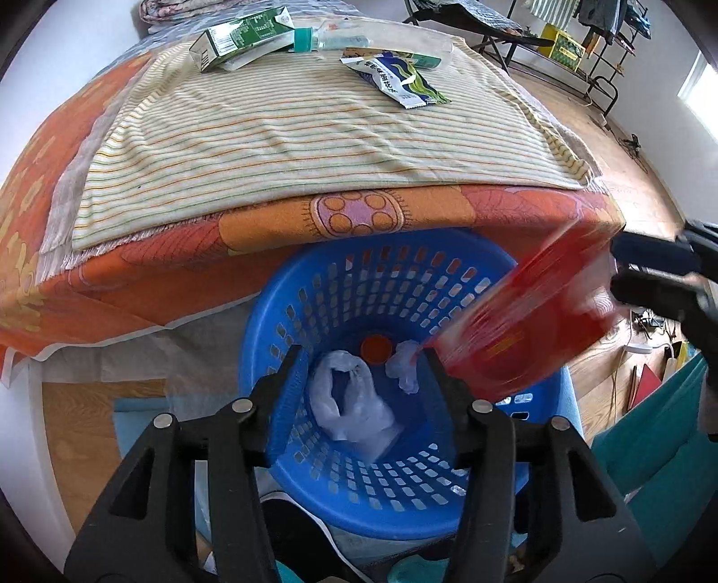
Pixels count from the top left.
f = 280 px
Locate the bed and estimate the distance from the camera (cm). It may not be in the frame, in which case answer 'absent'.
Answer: (134,269), 13.0 cm
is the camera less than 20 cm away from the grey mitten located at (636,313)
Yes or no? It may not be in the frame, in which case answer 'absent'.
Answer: absent
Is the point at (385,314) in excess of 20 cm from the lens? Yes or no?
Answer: yes
